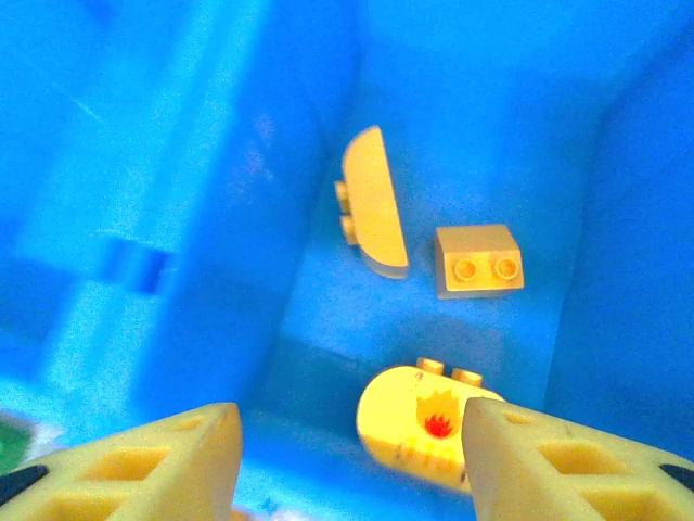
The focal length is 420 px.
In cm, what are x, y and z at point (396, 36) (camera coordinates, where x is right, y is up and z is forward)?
(2.6, 12.0, 22.6)

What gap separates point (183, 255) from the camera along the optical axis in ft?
0.35

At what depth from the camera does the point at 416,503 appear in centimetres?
14.1

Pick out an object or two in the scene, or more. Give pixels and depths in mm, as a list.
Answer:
- curved brick [375, 217]: 182 mm
- small two-stud brick [478, 261]: 174 mm
- rounded orange-yellow brick [428, 423]: 159 mm

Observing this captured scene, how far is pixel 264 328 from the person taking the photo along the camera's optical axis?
7.08 inches

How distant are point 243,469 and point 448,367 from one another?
0.10 metres

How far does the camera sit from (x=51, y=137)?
225mm

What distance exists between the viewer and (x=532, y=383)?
0.19m

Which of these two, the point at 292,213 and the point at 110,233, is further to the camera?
the point at 292,213

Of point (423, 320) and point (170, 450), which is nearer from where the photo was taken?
point (170, 450)

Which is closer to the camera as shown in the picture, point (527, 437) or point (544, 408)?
point (527, 437)

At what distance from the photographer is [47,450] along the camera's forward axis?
0.20 metres

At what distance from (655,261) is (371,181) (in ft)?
0.36

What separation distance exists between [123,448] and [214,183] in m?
0.07

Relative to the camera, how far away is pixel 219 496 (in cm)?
8.0

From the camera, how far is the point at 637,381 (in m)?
0.13

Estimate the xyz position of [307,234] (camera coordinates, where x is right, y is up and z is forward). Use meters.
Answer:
(-0.020, 0.013, 0.210)

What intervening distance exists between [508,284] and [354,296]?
0.232 feet
